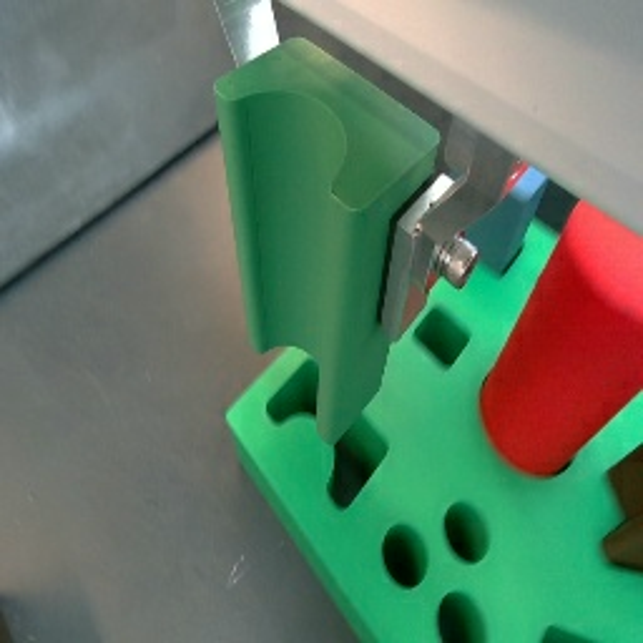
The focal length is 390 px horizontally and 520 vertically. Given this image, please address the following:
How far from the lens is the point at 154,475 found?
0.832ft

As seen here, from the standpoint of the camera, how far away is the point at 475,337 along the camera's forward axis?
9.34 inches

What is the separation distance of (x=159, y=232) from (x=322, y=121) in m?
0.273

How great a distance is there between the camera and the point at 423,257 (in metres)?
0.112

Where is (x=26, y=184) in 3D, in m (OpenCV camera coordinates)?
(-0.244, -0.087, 0.329)

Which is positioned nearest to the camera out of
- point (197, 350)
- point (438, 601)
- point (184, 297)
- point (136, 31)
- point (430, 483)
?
point (438, 601)

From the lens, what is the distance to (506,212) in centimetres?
23.2

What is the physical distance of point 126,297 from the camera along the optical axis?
0.319 meters

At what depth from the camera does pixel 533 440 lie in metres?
0.182

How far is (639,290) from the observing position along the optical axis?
0.126 m

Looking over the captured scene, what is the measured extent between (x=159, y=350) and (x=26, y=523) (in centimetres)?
11.4

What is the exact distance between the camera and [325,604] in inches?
8.66

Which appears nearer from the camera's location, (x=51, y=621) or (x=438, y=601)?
(x=438, y=601)

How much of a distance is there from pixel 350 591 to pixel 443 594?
4.2cm

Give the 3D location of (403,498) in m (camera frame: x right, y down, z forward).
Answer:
(0.045, 0.067, 0.196)

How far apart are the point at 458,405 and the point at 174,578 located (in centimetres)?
17.9

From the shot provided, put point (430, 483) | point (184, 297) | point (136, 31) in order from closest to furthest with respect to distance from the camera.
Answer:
point (430, 483) < point (184, 297) < point (136, 31)

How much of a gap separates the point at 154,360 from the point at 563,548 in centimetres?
26.8

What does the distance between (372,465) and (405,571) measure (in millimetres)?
47

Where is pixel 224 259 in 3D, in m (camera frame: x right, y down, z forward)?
(-0.076, -0.040, 0.336)

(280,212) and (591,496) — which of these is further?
(591,496)

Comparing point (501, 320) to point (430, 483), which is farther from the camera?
point (501, 320)

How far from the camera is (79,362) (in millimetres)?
292
